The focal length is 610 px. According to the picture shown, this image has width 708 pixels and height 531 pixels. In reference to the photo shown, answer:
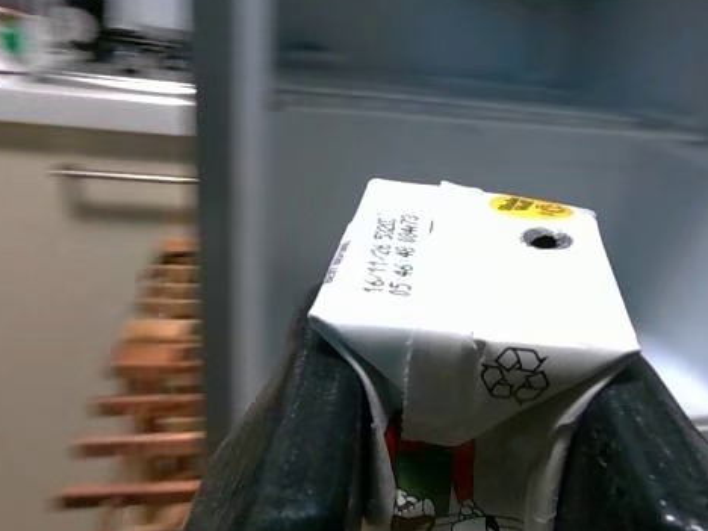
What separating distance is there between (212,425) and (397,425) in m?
0.314

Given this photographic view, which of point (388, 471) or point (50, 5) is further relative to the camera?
point (50, 5)

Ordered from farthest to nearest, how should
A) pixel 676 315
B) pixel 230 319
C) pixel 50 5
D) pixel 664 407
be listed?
pixel 50 5, pixel 676 315, pixel 230 319, pixel 664 407

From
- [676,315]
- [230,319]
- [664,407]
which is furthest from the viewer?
[676,315]

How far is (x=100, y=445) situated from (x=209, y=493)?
0.412 metres

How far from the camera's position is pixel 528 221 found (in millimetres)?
86

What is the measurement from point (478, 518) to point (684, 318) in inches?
18.71

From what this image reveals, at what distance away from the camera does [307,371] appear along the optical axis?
6.6 cm

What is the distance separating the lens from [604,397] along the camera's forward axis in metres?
0.064

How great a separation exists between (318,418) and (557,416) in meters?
0.027

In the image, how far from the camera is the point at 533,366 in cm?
6.5

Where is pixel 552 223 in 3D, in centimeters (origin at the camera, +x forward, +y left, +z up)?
(8.5, -2.8, 0.6)

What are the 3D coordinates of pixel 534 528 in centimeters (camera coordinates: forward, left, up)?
(7.4, -2.2, -3.2)

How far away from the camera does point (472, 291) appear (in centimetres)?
7.1

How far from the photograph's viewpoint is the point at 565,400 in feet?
0.217

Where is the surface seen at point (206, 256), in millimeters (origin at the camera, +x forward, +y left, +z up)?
(325, 76, 4)

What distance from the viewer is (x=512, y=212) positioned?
3.47 inches

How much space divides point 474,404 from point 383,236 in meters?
0.026

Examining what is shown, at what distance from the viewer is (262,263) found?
0.330 meters

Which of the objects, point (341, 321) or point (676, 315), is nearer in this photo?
point (341, 321)

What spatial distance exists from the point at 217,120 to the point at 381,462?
25.3 centimetres

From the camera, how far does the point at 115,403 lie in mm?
474

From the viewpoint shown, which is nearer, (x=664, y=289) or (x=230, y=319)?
(x=230, y=319)
